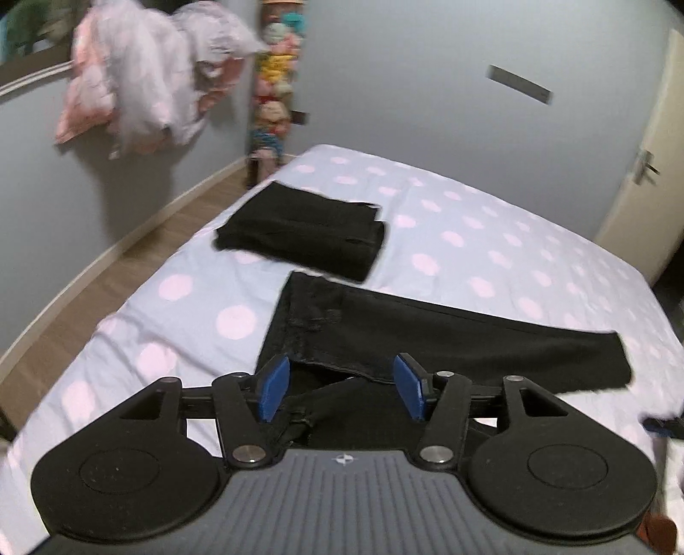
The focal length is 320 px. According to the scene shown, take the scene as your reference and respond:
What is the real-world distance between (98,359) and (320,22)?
2003 mm

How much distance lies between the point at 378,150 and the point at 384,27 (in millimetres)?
807

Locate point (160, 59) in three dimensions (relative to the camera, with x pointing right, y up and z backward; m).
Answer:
(-0.617, 0.765, -0.724)

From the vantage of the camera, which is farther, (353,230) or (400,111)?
(400,111)

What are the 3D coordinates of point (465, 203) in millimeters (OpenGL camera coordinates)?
(424, 292, -1030)

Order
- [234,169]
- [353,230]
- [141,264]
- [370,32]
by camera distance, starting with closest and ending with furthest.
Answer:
[353,230]
[141,264]
[370,32]
[234,169]

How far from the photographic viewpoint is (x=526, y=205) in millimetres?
1773

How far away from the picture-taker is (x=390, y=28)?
1.363 m

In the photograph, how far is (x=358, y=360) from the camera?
0.480 meters

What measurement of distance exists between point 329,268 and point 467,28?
171.3 cm

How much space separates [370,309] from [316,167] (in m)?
0.665

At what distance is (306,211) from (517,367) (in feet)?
1.760

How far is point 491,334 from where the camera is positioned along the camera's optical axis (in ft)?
1.900

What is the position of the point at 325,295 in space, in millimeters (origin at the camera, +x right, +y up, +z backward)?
(-31, -13, -548)

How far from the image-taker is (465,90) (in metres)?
1.491

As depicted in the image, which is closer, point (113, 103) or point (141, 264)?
point (113, 103)

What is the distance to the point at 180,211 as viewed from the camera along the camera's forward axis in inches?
59.30

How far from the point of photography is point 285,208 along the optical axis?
0.670 meters

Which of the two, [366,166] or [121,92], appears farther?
[366,166]

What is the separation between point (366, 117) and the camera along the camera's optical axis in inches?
69.36

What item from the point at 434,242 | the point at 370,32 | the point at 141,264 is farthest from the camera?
the point at 370,32

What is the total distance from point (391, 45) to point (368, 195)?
1.247 m

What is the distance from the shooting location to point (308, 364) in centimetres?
46.1
